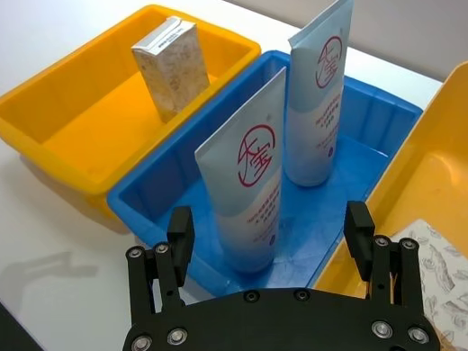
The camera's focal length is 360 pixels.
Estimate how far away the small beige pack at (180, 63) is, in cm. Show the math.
Actual size ≈ 6.5 cm
Edge pixels: (144, 80), (202, 54)
Size in the image = √((202 − 144)² + (80 − 54)²) = 64 px
Depth = focal length × actual size / size in the image = 360 × 6.5 / 64 = 36.6 cm
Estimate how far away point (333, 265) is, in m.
0.20
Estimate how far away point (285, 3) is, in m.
0.50
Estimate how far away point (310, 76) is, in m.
0.23
